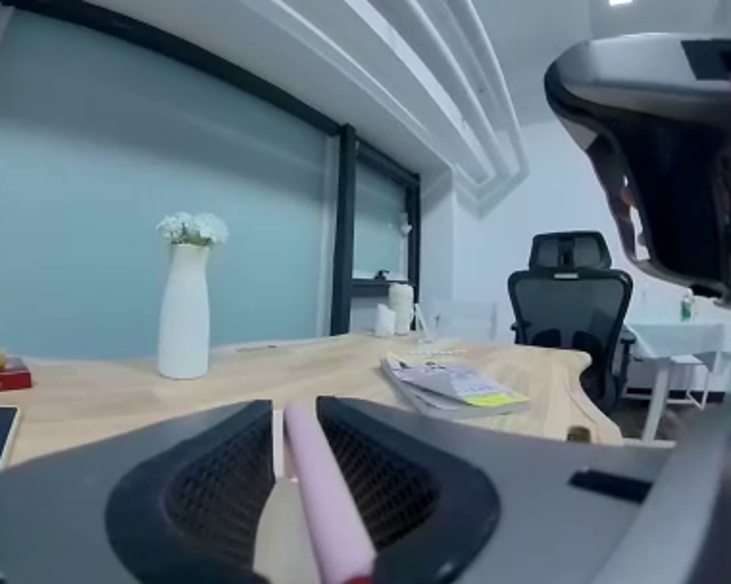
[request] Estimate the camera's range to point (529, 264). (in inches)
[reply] Approximately 48.2 in
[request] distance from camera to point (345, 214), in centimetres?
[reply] Approximately 139.0 cm
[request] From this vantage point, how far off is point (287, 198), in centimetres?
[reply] Approximately 118.9 cm
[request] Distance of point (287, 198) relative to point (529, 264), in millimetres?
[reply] Approximately 1080 mm
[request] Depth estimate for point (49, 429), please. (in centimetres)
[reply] Approximately 17.5 cm
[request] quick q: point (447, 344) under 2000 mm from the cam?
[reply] Yes
